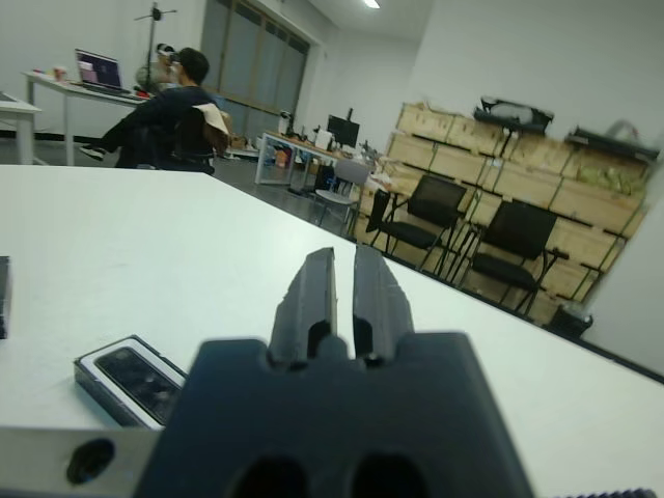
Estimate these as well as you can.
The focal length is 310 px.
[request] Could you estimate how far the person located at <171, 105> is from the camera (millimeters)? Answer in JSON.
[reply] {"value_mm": 2028}
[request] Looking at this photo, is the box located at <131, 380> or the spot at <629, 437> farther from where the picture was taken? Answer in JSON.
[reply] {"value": "spot at <629, 437>"}
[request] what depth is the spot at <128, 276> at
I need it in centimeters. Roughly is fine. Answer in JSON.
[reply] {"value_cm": 38}
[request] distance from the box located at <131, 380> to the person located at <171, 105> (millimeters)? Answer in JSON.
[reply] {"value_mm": 2346}
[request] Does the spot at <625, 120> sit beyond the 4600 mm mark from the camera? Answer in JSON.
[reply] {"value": false}
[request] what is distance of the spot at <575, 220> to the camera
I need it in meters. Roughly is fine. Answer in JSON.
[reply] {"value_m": 2.33}
